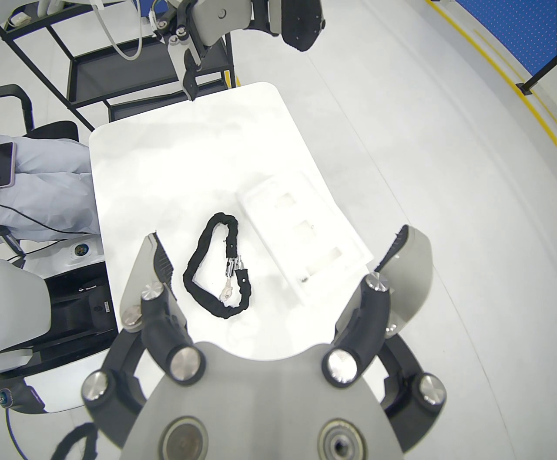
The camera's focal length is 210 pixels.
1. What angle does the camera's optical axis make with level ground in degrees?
75 degrees
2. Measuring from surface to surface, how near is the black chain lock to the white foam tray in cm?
2.9 cm
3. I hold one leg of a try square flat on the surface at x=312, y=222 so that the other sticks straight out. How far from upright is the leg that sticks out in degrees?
3 degrees
